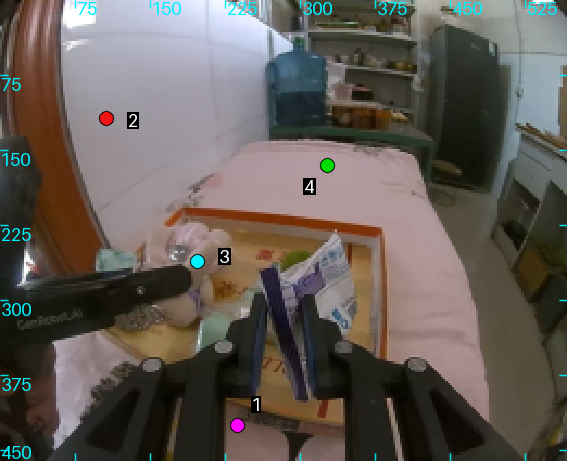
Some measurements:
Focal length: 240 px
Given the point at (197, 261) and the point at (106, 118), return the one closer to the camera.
the point at (197, 261)
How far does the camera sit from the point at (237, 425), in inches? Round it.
5 inches
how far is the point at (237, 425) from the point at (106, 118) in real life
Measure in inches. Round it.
18 inches
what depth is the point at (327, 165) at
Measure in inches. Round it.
22 inches
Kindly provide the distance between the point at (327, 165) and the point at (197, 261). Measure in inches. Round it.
19 inches
